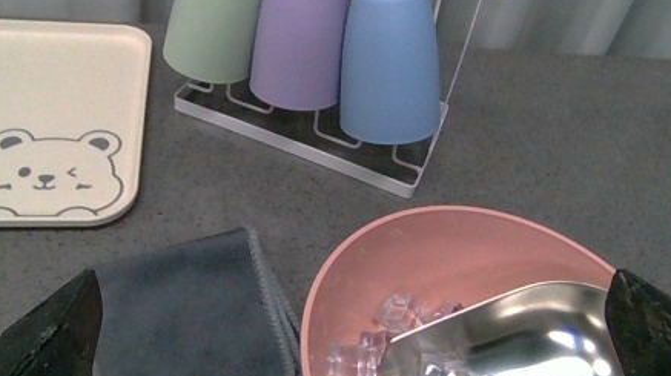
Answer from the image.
Work out where to send the fingers, relative to themselves, to reach the metal scoop at (538, 372). I need it in cm.
right 11.6, down 18.4, forward 13.6
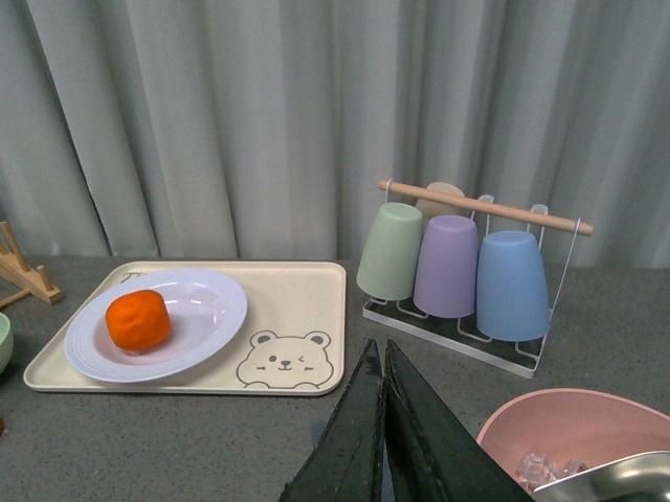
Work out where to send the fingers, relative to themselves, to reach the pink bowl at (586, 440). I need it in cm.
right 20.4, down 24.0, forward 14.9
